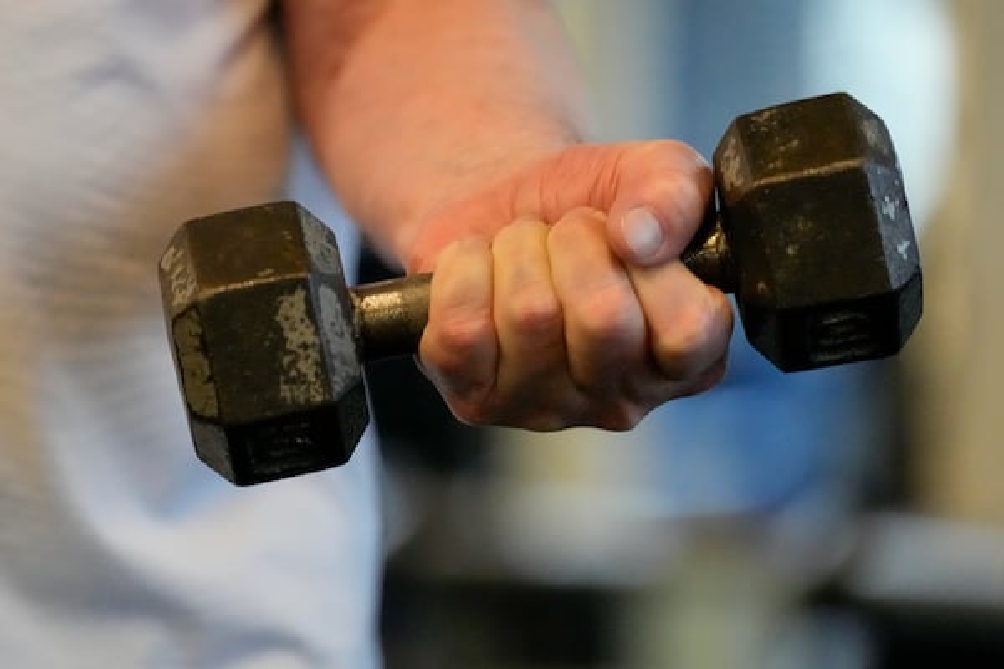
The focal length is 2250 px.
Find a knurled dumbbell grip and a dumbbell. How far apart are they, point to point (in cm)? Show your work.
Knurled dumbbell grip: at (410, 296), depth ~ 70.3 cm
Dumbbell: at (327, 328), depth ~ 67.9 cm
Gap across the image ~ 2.6 cm
Depth gap = 70.3 - 67.9 = 2.4 cm
Total distance = sqrt(gap across the image**2 + depth gap**2) = sqrt(2.6**2 + 2.4**2) = 3.5 cm
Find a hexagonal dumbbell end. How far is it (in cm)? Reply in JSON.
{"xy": [275, 340], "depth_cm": 67.2}
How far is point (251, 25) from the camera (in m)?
0.84
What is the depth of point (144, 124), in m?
0.79
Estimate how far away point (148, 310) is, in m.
0.80
